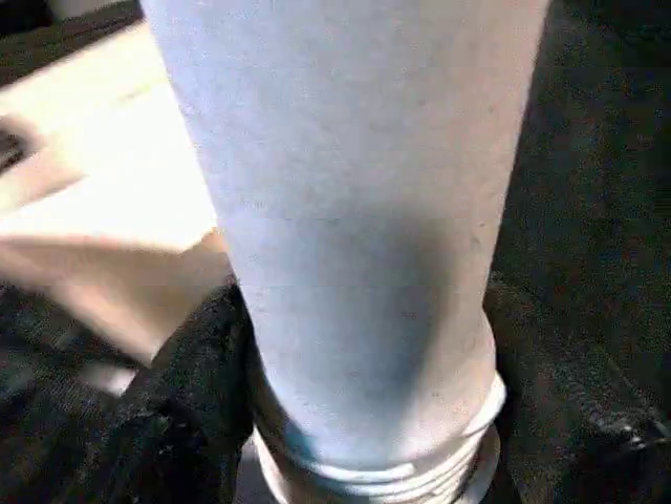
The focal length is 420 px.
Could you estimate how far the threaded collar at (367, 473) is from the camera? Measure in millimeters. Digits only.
74
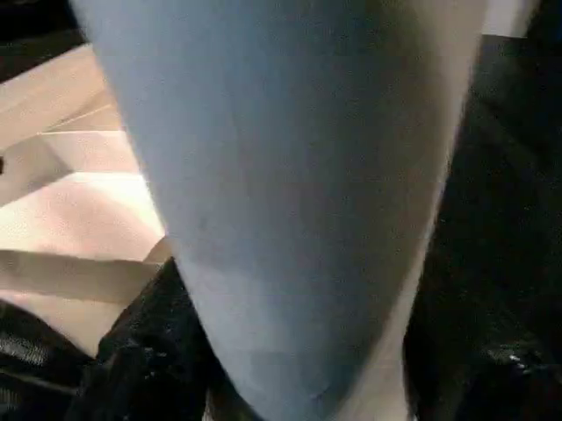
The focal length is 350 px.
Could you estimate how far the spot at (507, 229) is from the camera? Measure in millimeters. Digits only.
181
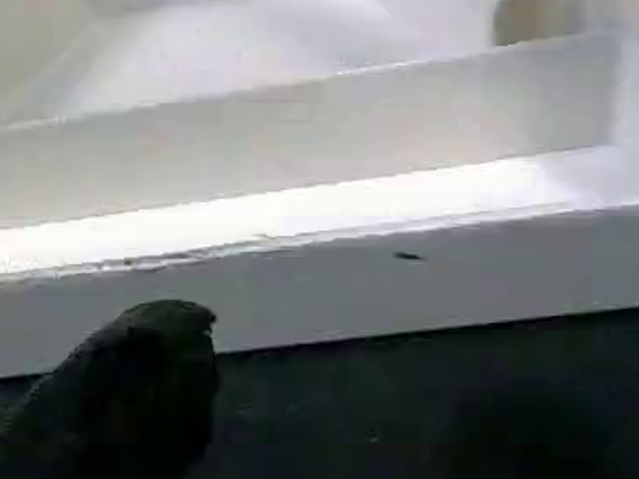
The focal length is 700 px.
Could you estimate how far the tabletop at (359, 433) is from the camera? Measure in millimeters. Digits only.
154
